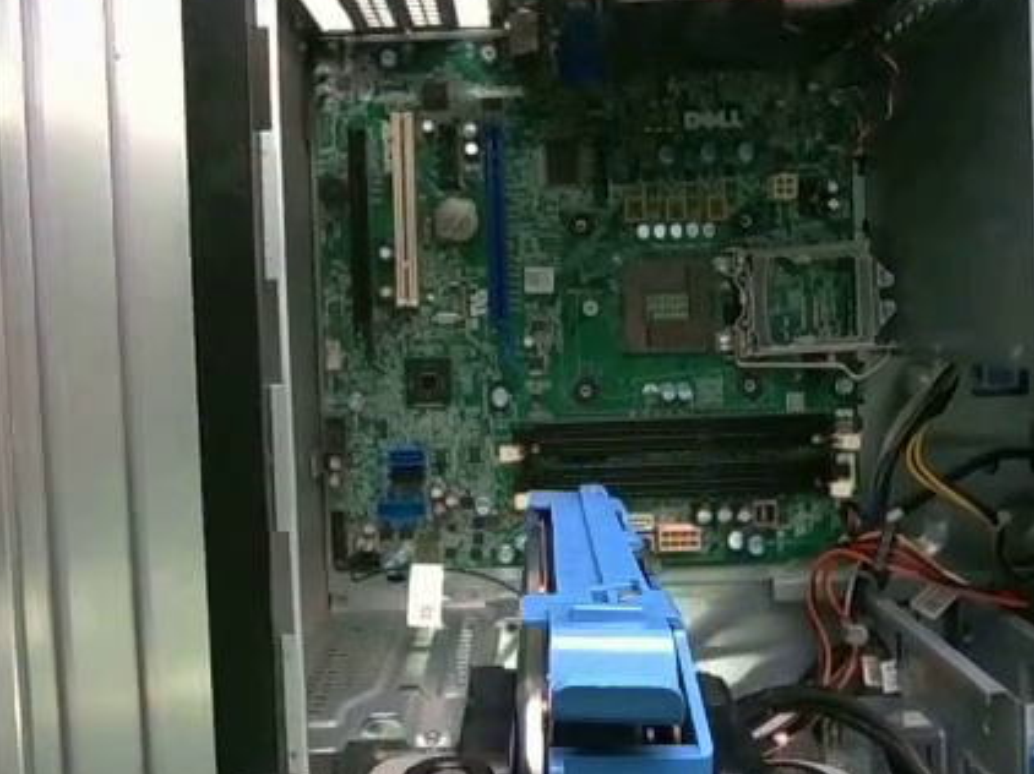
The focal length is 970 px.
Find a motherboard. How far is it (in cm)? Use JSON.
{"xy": [608, 285], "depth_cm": 43.8}
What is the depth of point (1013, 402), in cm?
44.9
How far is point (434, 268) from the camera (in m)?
0.44
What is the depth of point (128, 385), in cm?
46.1
